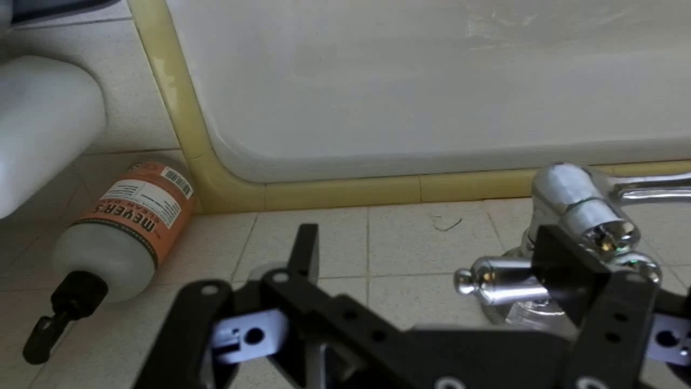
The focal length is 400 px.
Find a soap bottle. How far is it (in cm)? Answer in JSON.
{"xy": [114, 246], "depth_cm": 27.4}
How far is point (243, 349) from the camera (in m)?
0.114
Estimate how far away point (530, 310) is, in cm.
24.3
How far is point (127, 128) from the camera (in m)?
0.346
